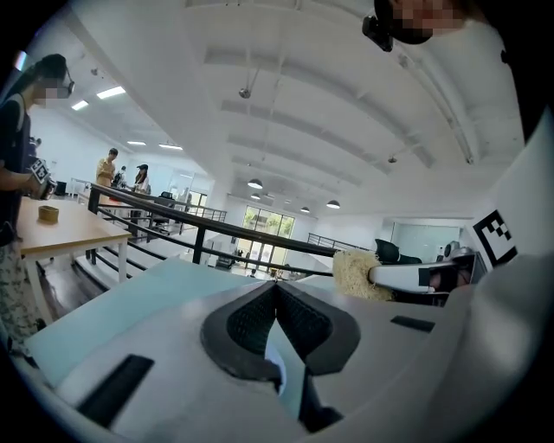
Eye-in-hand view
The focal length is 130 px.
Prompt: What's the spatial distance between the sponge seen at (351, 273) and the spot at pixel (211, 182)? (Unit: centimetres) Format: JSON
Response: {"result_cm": 548.7}

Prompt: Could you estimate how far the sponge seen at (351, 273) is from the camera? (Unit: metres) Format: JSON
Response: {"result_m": 0.154}

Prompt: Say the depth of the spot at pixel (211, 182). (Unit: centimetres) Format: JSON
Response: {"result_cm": 475.8}

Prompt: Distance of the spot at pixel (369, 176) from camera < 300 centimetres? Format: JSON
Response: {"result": false}

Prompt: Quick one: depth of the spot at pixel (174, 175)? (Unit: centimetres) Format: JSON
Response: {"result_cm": 424.0}

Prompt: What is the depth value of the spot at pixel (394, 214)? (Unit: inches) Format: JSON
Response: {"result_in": 147.7}

